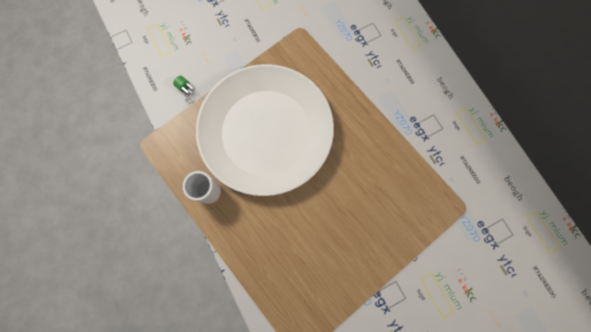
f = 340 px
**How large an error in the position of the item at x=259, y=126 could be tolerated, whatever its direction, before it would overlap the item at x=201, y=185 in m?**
0.006 metres.

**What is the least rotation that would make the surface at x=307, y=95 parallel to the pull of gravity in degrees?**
52 deg.

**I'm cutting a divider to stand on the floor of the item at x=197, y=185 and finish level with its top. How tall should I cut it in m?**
0.072 metres.

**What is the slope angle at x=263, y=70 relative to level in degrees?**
39 deg.

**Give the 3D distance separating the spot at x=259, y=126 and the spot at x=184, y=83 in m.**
0.181 metres.

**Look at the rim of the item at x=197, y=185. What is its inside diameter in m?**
0.045 metres.

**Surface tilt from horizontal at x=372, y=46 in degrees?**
0 deg.

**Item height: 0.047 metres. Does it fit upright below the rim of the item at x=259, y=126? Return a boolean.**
False

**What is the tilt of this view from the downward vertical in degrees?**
12 deg.

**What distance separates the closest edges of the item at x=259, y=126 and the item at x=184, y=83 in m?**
0.046 metres.

